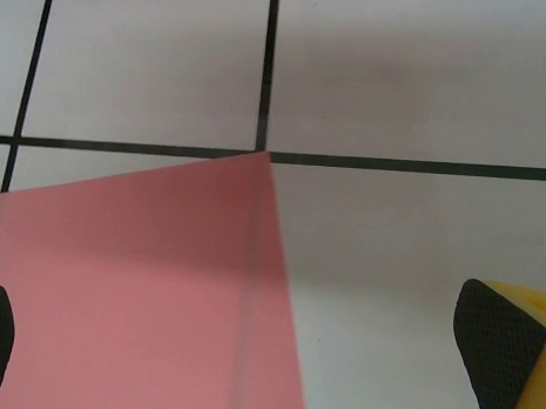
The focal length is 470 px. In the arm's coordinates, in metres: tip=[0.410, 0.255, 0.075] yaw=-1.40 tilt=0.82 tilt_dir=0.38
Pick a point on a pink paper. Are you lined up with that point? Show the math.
Pink paper: pixel (143, 279)
Going straight down, the gripper lands at: (273, 304)
Offset right in the image ≈ -0.045 m
Offset up in the image ≈ 0.009 m
Image right, in the arm's axes = (cos(yaw), sin(yaw)) = (cos(-1.40), sin(-1.40)) = (0.170, -0.985)
Image up, in the arm's axes = (-sin(yaw), cos(yaw)) = (0.985, 0.170)
Move = offset right · image right + offset up · image up = -0.045 · (0.170, -0.985) + 0.009 · (0.985, 0.170) = (0.001, 0.046) m
Goal = tip + move = (0.410, 0.255) + (0.001, 0.046) = (0.411, 0.301) m
Distance to move = √(0.001² + 0.046²) = 0.046 m
Lined up (within 0.02 m)? 0.046 ≥ 0.02, so no
